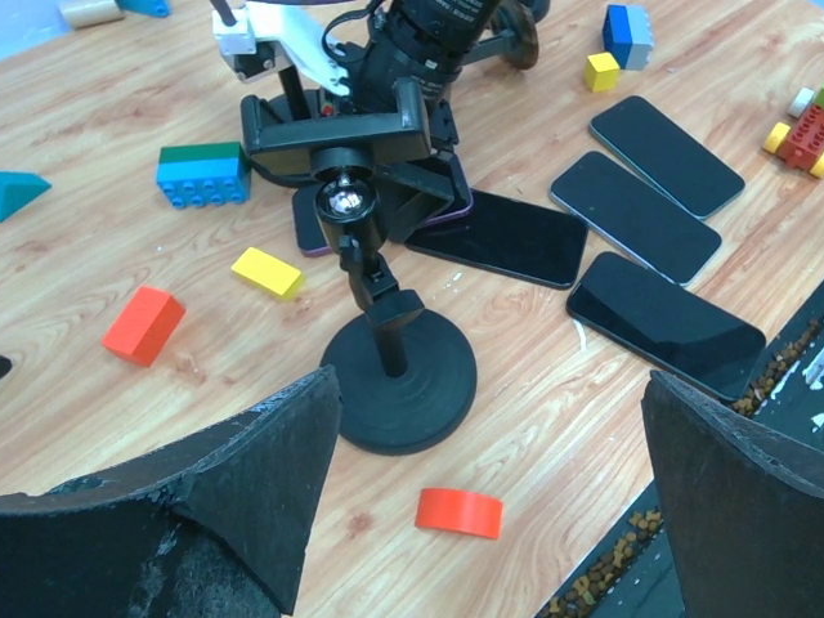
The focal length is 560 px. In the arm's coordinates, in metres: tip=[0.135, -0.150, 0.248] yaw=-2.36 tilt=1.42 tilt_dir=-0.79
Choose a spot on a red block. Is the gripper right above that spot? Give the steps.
Red block: pixel (139, 334)
Going straight down, the gripper lands at: (481, 526)
Offset right in the image ≈ -0.240 m
Offset up in the image ≈ 0.120 m
Image right, in the arm's axes = (cos(yaw), sin(yaw)) = (cos(-2.36), sin(-2.36)) = (-0.710, -0.704)
Image up, in the arm's axes = (-sin(yaw), cos(yaw)) = (0.704, -0.710)
Move = offset right × image right + offset up × image up = -0.240 × (-0.710, -0.704) + 0.120 × (0.704, -0.710) = (0.255, 0.084) m
New position = tip + move = (0.135, -0.150) + (0.255, 0.084) = (0.390, -0.066) m
Distance to move = √(0.255² + 0.084²) = 0.268 m
Lined up (within 0.02 m)? 0.268 ≥ 0.02, so no
